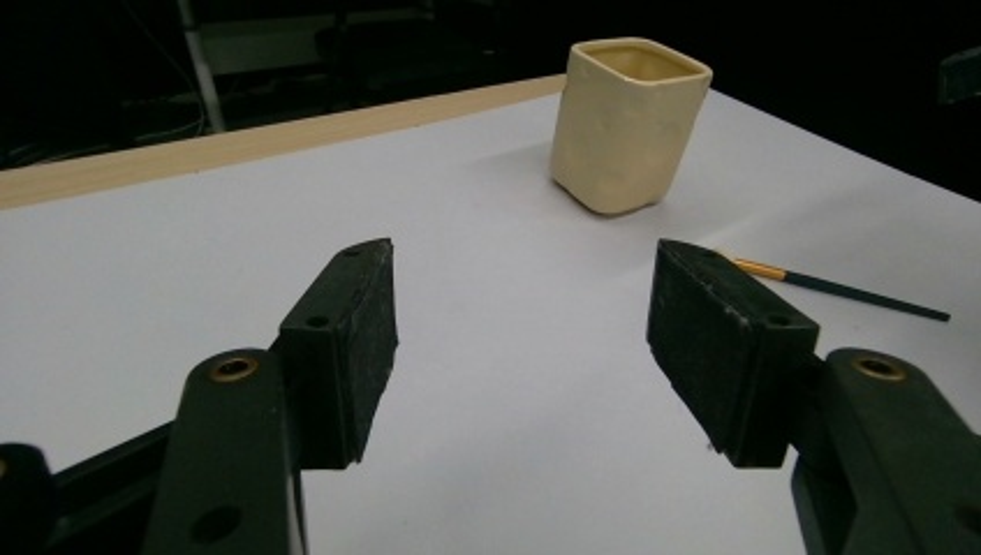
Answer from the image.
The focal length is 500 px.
For a two-finger grasp, how wide is the cup at pixel <630, 121> in cm? Leave out the unit.
Answer:
9.9
Measure the cup at pixel <630, 121> for me, longest side. (Unit: cm) Leave out the unit.
Answer:
14.0
I'd like the distance from the camera to the brush at pixel <841, 287>. (Unit: cm) Leave out the unit.
Answer:
34.9
